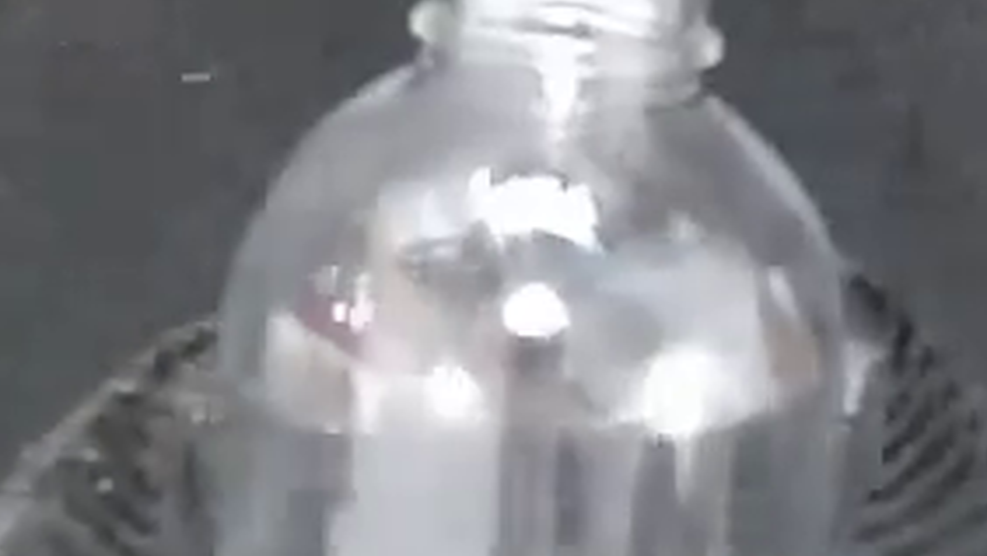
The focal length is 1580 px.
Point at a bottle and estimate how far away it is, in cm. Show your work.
Position in the image: (526, 396)
Opposite edges: (215, 416), (841, 416)
Apparent size = 841 - 215 = 626 px
True size ≈ 4.3 cm
Distance = focal length × true size / apparent size = 1580 × 4.3 / 626 = 10.9 cm
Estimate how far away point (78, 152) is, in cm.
13.7
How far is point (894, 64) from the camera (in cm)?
13.3
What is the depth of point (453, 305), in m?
0.101
